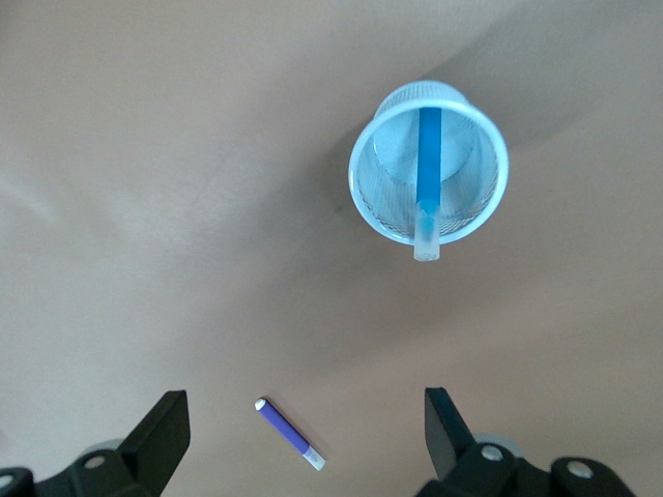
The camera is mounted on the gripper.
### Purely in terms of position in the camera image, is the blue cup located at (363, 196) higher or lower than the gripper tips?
higher

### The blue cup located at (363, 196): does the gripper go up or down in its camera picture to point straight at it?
up

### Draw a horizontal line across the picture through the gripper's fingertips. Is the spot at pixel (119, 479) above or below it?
below

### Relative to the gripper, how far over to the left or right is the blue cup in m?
0.030 m right

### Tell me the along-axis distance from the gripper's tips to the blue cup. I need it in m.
0.102 m

